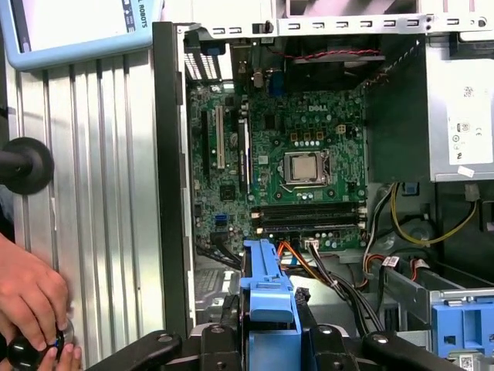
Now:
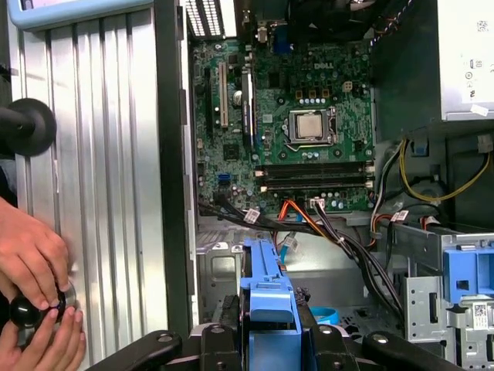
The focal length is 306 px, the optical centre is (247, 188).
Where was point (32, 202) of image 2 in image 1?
[30, 240]
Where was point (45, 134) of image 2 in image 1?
[42, 174]
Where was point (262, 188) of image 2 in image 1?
[258, 230]
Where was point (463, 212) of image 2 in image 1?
[451, 251]
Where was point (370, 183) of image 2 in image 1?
[362, 224]
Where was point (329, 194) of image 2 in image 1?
[323, 234]
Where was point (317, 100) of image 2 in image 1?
[312, 143]
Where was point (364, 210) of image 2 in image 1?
[357, 248]
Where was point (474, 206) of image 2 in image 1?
[461, 249]
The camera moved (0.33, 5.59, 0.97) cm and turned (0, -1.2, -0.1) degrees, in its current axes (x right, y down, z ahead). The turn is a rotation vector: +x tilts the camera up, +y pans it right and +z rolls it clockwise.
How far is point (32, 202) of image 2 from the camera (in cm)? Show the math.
Match in image 1: (30, 240)
Lens distortion: small
Corrected for the turn = (30, 240) rotated by (0, 1.2, 0.1) degrees = (39, 239)
Disparity in y = 239 − 202 = 37 px
Pixels from centre = 239 − 188 = 51 px
Depth = (focal length × move down − pixels from centre × move ahead) / disparity = (306 × 5.59 − 51 × 0.97) / 37 = (1710.54 − 49.47) / 37 = 1661.07 / 37 = 44.9 cm
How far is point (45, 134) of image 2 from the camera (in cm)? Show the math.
Match in image 1: (42, 174)
Lens distortion: small
Corrected for the turn = (42, 174) rotated by (0, 1.2, 0.1) degrees = (51, 174)
Disparity in y = 174 − 134 = 40 px
Pixels from centre = 174 − 188 = -14 px
Depth = (focal length × move down − pixels from centre × move ahead) / disparity = (306 × 5.59 − (-14) × 0.97) / 40 = (1710.54 − (-13.58)) / 40 = 1724.12 / 40 = 43.1 cm
